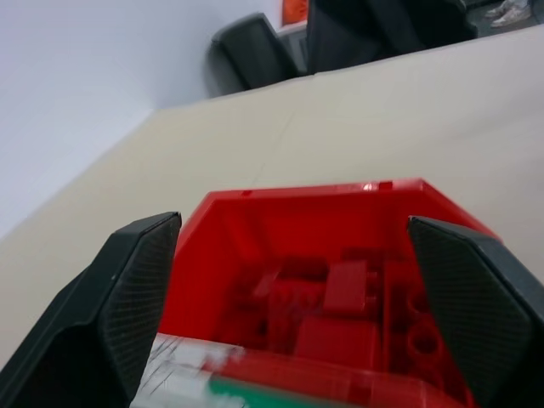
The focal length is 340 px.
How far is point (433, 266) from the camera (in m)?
0.087
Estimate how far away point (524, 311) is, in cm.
5.9
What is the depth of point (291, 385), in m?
0.114
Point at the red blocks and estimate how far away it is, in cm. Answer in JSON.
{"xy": [327, 297], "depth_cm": 17.5}
